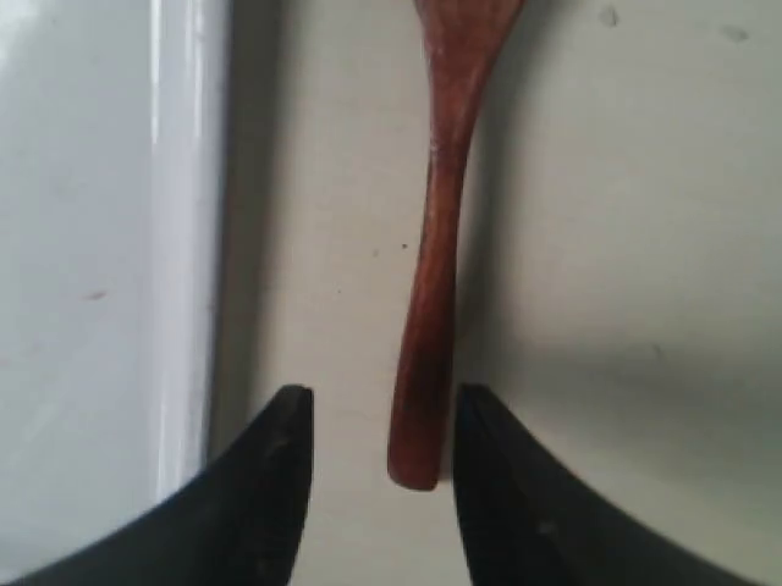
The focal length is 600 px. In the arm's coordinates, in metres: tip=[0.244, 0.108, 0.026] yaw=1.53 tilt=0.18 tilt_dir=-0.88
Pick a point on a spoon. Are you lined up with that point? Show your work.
Spoon: pixel (439, 270)
Spot straight below the gripper: (403, 336)
Offset right in the image ≈ 0.008 m
Offset up in the image ≈ 0.019 m
Image right, in the arm's axes = (cos(yaw), sin(yaw)) = (cos(1.53), sin(1.53)) = (0.041, 0.999)
Image up, in the arm's axes = (-sin(yaw), cos(yaw)) = (-0.999, 0.041)
Move = offset right × image right + offset up × image up = 0.008 × (0.041, 0.999) + 0.019 × (-0.999, 0.041) = (-0.019, 0.009) m
Goal = tip + move = (0.244, 0.108) + (-0.019, 0.009) = (0.225, 0.117) m
Distance to move = √((-0.019)² + 0.009²) = 0.021 m
Lined up (within 0.02 m)? 0.021 ≥ 0.02, so no
